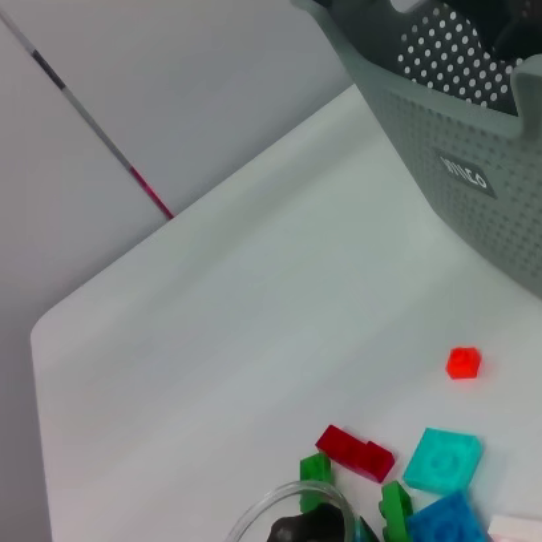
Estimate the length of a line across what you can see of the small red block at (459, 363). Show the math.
Real span ≈ 2.0 cm
Endpoints: (447, 363), (481, 363)
Span in the image = 481 - 447 = 34 px
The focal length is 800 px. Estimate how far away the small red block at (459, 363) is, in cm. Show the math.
Distance = focal length · real span / span in the image = 800 · 2.0 / 34 = 47.1 cm
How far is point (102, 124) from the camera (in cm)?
80.7
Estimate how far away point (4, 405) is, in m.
0.87
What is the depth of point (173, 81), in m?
0.82
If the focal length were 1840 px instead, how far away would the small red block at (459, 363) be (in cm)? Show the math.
Distance = focal length · real span / span in the image = 1840 · 2.0 / 34 = 108.2 cm
